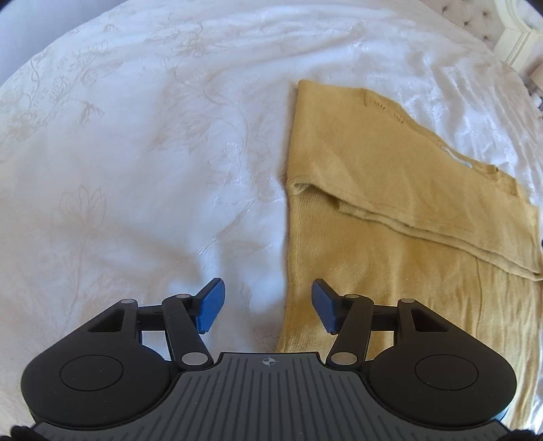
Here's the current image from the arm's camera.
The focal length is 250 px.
Q: What is the Euclidean distance between the point at (278, 41) and the point at (274, 262)? [millimetres]
A: About 315 millimetres.
Q: Could you estimate how far the point at (362, 266) is from the camera? [millimetres]
A: Maybe 178 millimetres.
Q: In terms of depth, which comes first from the camera: the point at (422, 292) or the point at (278, 41)?
A: The point at (422, 292) is closest.
Q: For my depth test, please say which of the point at (274, 262) and the point at (294, 59) is the farther object.
A: The point at (294, 59) is more distant.
Q: As seen in the photo, which lies farther from the camera: the point at (134, 260) or the point at (106, 363)?
A: The point at (134, 260) is farther.
Q: How far from the point at (422, 292) is the point at (106, 363)? [millimetres]
A: About 212 millimetres, straight-line.
Q: Quick check: how far is the point at (294, 59) from the point at (362, 266)? [millimetres]
A: I'd say 265 millimetres.
